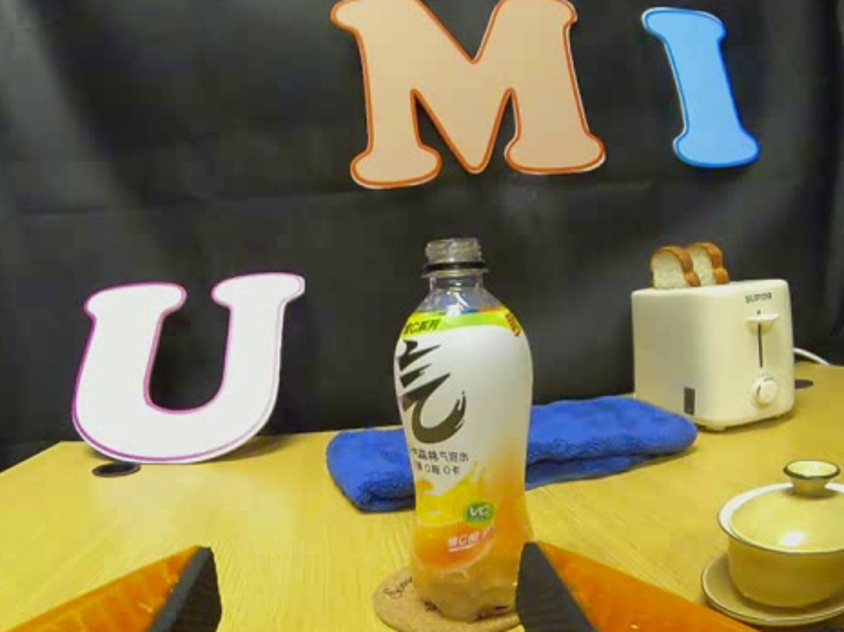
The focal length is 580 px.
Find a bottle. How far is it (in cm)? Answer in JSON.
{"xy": [465, 362], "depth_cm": 23.0}
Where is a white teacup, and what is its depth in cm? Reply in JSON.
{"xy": [804, 525], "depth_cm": 17.9}
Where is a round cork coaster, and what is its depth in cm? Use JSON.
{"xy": [402, 607], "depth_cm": 26.2}
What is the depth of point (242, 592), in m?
0.293
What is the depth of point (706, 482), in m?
0.379
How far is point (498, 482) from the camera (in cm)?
23.6
